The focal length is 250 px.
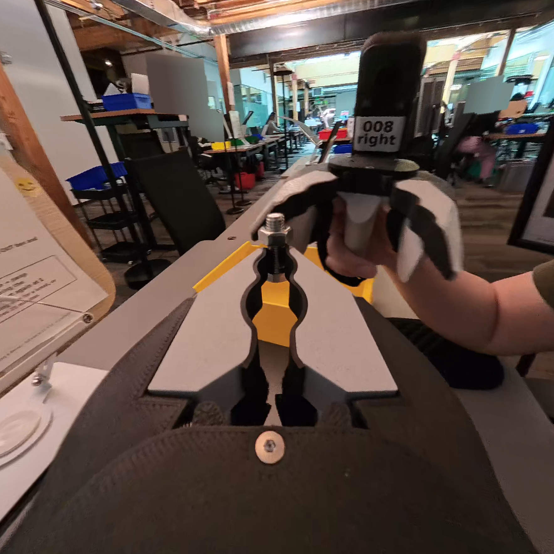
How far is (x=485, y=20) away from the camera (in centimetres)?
434.5

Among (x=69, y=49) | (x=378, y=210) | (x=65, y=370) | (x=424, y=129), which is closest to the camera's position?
(x=378, y=210)

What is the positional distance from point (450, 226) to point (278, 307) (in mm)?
286

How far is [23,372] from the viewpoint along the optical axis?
265 millimetres

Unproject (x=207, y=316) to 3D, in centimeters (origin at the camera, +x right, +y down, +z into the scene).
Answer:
(-2.4, 1.3, 8.8)

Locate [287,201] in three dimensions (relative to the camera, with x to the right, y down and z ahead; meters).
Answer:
(0.007, -0.046, 0.151)

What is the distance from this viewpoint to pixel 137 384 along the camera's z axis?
67mm

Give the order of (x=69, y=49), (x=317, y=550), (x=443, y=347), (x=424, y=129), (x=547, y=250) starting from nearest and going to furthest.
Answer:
(x=317, y=550)
(x=443, y=347)
(x=547, y=250)
(x=424, y=129)
(x=69, y=49)

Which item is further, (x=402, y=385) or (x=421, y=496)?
(x=402, y=385)

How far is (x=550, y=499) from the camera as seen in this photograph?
0.254 m

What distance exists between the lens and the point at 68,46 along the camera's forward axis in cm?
411.9

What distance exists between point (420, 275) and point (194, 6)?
6534 mm

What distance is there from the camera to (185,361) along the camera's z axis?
0.072 meters

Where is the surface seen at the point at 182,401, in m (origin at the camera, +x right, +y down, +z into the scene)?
(-0.023, 0.031, 0.063)

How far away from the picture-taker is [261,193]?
14.525ft

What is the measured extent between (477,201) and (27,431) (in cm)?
422.6

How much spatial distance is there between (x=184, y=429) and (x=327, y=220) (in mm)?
189

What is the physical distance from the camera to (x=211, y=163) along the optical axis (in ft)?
14.549

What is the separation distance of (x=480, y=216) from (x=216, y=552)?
3594mm

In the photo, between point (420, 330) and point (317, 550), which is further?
point (420, 330)

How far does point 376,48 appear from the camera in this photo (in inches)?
6.67

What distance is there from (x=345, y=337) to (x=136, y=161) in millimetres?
1029

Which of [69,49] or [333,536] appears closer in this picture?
[333,536]
